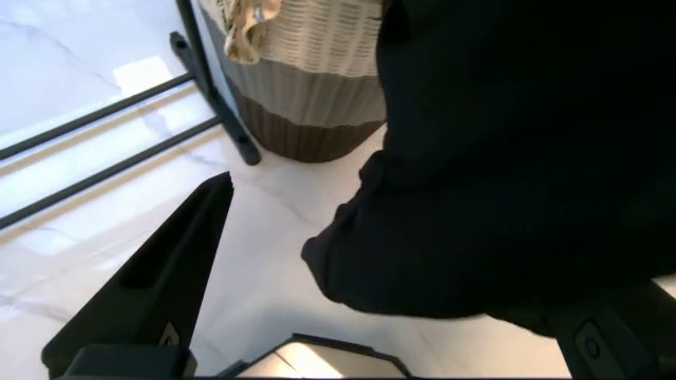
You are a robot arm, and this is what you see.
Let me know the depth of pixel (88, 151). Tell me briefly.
It's about 31.4 inches away.

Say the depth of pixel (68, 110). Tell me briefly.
I'd estimate 32.4 inches.

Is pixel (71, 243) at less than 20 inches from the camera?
Nope

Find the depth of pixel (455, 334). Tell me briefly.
The depth is 32.2 inches.

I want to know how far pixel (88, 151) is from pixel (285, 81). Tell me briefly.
Roughly 20.7 inches.

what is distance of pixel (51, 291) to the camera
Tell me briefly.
About 27.3 inches from the camera.

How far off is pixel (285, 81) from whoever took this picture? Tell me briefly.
Roughly 24.5 inches.

